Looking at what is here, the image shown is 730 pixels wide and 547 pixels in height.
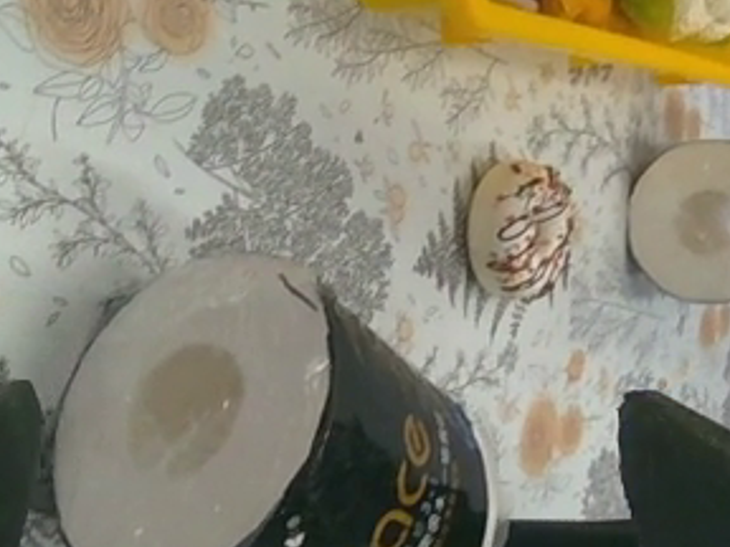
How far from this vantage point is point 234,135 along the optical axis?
0.353 m

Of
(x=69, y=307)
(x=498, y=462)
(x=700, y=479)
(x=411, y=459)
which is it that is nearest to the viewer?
(x=700, y=479)

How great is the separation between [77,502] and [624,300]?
0.452 m

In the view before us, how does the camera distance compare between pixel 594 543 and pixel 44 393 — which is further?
pixel 594 543

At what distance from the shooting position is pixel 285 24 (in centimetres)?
37.0

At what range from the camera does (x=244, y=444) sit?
244 mm

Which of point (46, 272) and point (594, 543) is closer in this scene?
point (46, 272)

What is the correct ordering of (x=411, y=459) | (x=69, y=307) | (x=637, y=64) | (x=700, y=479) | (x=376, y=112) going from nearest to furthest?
1. (x=700, y=479)
2. (x=411, y=459)
3. (x=69, y=307)
4. (x=376, y=112)
5. (x=637, y=64)

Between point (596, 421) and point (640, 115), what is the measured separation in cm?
19.7

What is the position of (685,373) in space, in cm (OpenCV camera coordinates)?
(23.7, 7.4, 74.2)

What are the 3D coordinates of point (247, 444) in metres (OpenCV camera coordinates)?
(-0.029, 0.042, 0.244)

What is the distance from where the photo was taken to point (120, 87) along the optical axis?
31.2cm

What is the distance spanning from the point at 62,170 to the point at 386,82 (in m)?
0.169

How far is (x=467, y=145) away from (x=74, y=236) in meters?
0.230

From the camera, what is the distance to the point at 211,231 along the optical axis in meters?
0.347

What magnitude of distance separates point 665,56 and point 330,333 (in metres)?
0.321

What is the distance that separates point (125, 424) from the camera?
0.263m

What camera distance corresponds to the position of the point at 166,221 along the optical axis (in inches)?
12.99

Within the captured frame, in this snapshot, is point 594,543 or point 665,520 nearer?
point 665,520

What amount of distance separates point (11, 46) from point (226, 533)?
14.9cm

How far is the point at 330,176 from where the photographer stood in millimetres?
397

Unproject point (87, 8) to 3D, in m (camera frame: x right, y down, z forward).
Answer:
(-0.084, -0.080, 0.300)

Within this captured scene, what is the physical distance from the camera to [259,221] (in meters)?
0.367
